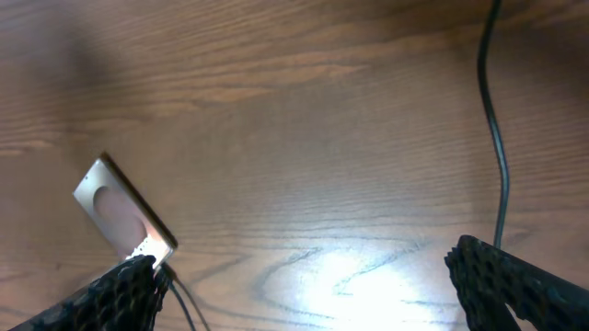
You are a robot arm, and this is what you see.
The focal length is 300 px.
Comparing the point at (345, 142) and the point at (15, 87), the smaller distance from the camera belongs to the point at (345, 142).
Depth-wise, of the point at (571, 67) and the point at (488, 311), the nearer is the point at (488, 311).
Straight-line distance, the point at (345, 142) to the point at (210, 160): 6.3 in.
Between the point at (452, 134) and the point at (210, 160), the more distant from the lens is the point at (210, 160).
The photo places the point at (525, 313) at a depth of 2.5 in.
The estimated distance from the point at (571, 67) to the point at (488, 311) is 11.3 in.
